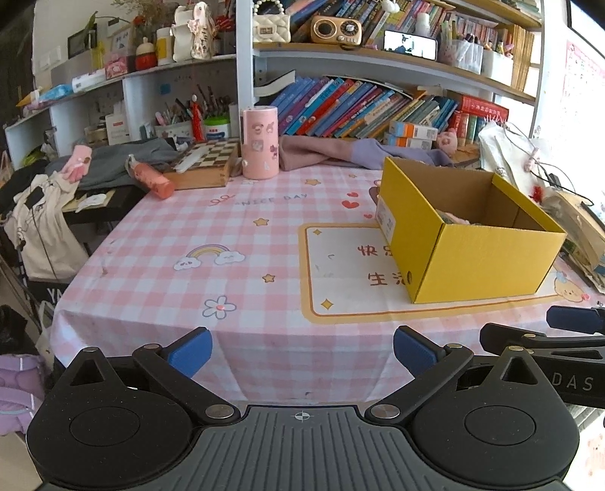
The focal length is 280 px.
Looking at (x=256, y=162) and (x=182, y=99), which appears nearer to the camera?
(x=256, y=162)

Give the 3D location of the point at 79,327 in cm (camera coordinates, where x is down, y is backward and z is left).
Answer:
(9.8, -30.9, 33.0)

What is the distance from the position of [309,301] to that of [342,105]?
0.664 meters

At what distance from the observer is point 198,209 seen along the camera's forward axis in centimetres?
51.0

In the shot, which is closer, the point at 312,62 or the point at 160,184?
the point at 160,184

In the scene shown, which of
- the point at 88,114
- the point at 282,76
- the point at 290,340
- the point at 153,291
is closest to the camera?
the point at 290,340

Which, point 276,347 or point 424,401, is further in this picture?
point 276,347

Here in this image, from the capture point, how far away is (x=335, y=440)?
5.1cm

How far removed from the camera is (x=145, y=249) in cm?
40.6

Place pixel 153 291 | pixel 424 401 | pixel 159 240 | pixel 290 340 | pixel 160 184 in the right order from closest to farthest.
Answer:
pixel 424 401, pixel 290 340, pixel 153 291, pixel 159 240, pixel 160 184

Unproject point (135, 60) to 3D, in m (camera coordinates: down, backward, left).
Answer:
(-0.633, -0.605, 0.533)

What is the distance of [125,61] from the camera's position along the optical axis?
59.5 centimetres

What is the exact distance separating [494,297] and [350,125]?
659 millimetres

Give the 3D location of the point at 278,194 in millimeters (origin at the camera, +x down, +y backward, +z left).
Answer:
(-135, -563, 52)

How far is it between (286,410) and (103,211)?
2.164 feet

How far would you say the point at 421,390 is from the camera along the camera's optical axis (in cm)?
6.7

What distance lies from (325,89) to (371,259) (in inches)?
23.20

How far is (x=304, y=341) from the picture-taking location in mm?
299

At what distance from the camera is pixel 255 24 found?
536mm

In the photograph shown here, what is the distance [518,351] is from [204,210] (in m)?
0.518

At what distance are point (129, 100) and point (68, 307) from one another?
745mm

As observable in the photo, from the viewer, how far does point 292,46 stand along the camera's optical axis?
580mm

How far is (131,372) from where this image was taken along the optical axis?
79mm
